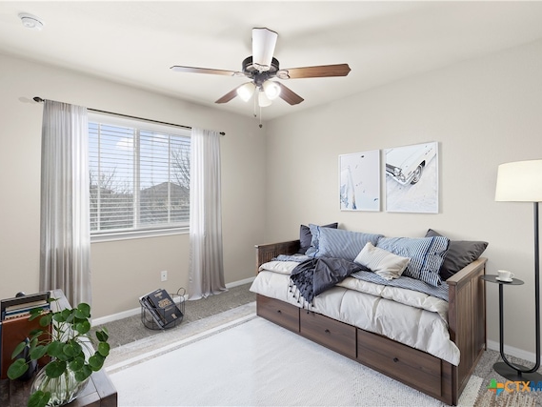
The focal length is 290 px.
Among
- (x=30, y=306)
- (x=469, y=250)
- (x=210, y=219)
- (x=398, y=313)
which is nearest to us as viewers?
(x=30, y=306)

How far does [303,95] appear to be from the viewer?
11.6 feet

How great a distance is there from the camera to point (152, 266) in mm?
3417

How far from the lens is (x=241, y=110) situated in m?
4.12

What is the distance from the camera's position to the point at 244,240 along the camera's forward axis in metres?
4.38

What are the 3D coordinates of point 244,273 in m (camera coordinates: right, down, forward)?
(-0.40, 1.05, 4.38)

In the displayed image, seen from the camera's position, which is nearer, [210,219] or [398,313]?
[398,313]

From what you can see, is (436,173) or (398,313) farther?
(436,173)

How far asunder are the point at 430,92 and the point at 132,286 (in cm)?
373

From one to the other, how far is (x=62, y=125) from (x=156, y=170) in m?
1.07

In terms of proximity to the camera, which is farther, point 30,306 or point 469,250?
point 469,250

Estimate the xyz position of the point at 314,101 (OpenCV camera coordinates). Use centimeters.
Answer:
(56, -130, 374)

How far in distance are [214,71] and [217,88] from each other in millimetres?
1160

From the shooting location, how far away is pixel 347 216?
360cm

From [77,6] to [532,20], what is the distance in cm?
312

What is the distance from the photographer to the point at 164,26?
2.10 m

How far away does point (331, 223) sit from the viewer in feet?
12.3

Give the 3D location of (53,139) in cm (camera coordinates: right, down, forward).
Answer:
(-202, -59, 266)

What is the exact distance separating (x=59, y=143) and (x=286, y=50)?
2.24 meters

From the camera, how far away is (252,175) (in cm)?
447

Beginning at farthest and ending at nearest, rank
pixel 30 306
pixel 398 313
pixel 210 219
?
pixel 210 219 → pixel 398 313 → pixel 30 306

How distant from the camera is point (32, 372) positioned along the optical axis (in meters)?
1.07

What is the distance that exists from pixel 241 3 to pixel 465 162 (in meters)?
2.32
